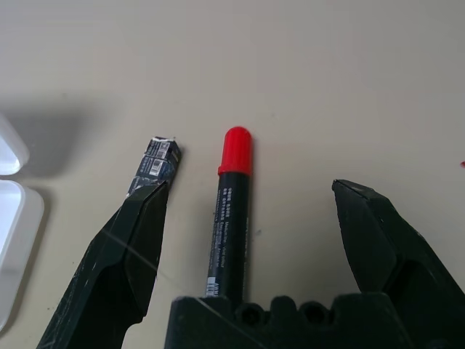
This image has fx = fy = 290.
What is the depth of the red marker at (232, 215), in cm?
14.9
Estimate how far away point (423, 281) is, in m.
0.07
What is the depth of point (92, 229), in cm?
16.1
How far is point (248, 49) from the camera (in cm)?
21.1
